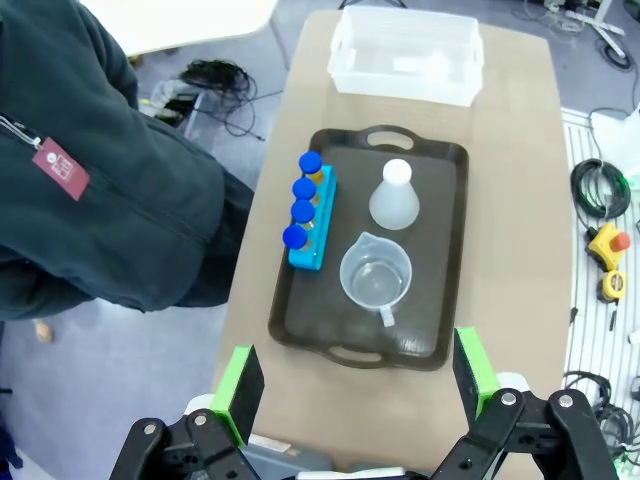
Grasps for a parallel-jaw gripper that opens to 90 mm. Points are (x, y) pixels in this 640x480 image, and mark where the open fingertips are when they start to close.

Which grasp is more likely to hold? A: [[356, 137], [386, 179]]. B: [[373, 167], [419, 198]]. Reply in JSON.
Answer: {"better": "B", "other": "finger_hits_object"}

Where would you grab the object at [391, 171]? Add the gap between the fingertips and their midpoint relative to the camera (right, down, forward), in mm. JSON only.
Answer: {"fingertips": [[372, 183], [419, 191]], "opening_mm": 68, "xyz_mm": [103, -82, 504]}

